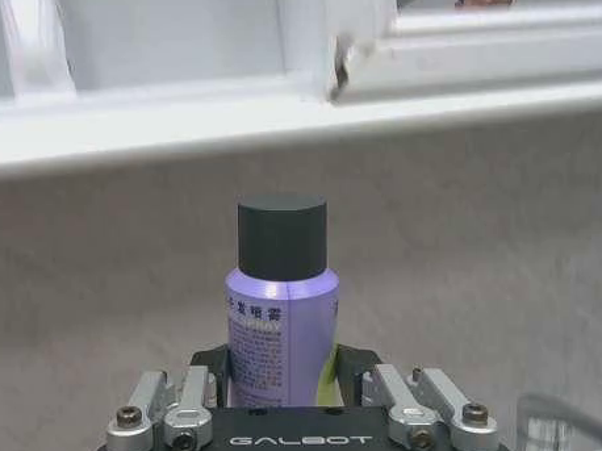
Tell me how far into the scene the spot at pixel column 438, row 218 sits, measured from the camera.
Options: 82 cm | 51 cm | 31 cm
=> 51 cm
Of the spot at pixel column 590, row 117 and the spot at pixel column 410, row 95, which one is farther from the camera?
Options: the spot at pixel column 410, row 95 | the spot at pixel column 590, row 117
=> the spot at pixel column 590, row 117
camera to the spot at pixel column 145, row 326 distance pls
Options: 77 cm | 13 cm | 42 cm | 23 cm
=> 42 cm
Along the viewing direction, how far away is the spot at pixel column 283, row 179?
Options: 45 cm | 85 cm
=> 45 cm
Of the spot at pixel column 534, row 266 and the spot at pixel column 312, row 36, which is a longer way from the camera?
Options: the spot at pixel column 312, row 36 | the spot at pixel column 534, row 266
=> the spot at pixel column 534, row 266
